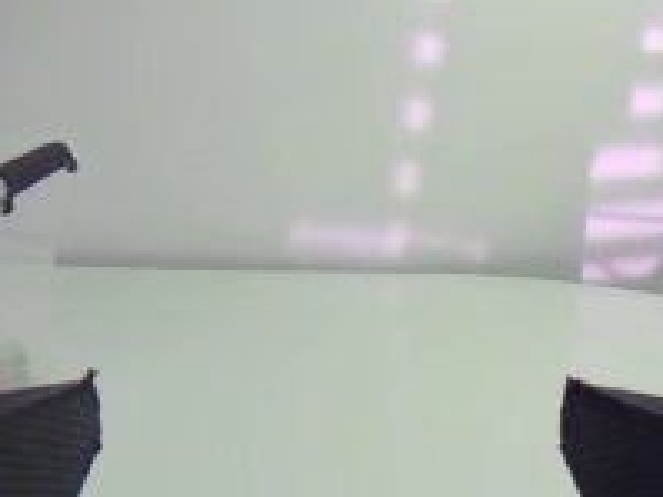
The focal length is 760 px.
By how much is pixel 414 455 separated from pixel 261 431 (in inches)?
4.00

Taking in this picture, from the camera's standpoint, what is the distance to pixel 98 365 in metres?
0.570

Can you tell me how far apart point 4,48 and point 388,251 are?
1.563 ft

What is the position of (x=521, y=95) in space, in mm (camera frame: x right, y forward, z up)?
(203, 779, 162)

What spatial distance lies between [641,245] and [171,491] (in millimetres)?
629

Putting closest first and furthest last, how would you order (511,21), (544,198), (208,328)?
1. (208,328)
2. (511,21)
3. (544,198)

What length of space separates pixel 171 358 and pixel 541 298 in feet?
1.213

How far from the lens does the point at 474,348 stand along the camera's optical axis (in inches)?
24.51

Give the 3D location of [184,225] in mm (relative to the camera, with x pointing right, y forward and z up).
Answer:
(-158, 810, 24)

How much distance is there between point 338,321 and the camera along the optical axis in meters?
0.676

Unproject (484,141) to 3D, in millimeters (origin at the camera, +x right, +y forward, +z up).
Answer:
(164, 793, 113)

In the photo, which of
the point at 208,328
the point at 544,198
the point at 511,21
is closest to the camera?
the point at 208,328

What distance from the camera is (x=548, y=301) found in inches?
28.82

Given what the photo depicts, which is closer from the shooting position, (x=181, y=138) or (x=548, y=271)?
(x=181, y=138)

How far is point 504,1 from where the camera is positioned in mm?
751

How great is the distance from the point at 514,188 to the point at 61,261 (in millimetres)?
511

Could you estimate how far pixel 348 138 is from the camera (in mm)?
788

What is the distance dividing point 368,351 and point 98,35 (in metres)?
0.434

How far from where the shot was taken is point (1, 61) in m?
0.754

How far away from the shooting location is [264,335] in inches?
25.42

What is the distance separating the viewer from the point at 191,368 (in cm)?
57.4

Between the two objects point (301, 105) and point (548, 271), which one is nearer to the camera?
point (301, 105)

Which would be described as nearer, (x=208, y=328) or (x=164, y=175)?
(x=208, y=328)
